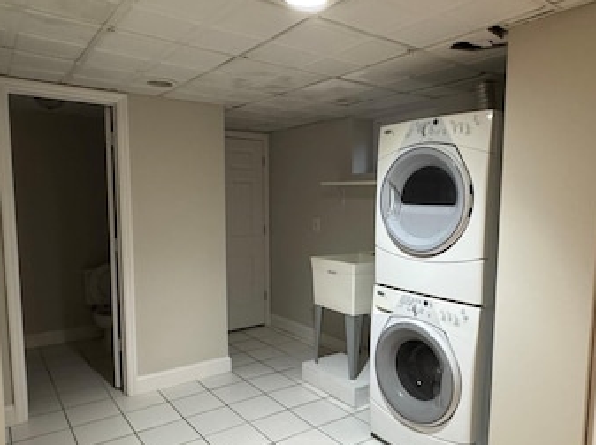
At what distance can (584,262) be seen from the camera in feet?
5.36

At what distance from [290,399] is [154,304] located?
48.2 inches

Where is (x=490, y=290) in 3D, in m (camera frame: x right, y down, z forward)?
(0.92, 0.33, 2.09)

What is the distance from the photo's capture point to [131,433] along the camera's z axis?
2.76 metres

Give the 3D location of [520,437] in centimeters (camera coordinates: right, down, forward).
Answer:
(96, 92, 185)

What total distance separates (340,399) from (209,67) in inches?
92.0

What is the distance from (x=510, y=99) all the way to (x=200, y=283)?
258 cm

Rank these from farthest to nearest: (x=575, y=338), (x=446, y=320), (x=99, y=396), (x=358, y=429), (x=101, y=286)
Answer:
1. (x=101, y=286)
2. (x=99, y=396)
3. (x=358, y=429)
4. (x=446, y=320)
5. (x=575, y=338)

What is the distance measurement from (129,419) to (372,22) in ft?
8.98

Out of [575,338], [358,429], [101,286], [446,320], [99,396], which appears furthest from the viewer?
[101,286]

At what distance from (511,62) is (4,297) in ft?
10.2

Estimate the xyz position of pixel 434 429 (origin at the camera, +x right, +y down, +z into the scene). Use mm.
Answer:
(711, 1082, 2263)

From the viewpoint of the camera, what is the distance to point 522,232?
6.03 ft

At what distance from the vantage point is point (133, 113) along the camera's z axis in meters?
3.22

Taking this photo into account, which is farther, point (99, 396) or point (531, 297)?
point (99, 396)

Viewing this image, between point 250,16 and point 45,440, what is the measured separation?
2632 mm

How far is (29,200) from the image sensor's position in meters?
4.46

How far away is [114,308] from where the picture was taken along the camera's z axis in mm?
3387

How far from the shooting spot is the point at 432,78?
2.69 m

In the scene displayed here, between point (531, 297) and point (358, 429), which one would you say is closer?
point (531, 297)

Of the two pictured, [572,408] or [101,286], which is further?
[101,286]

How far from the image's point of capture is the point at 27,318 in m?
4.44

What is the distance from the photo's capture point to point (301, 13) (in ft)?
5.82
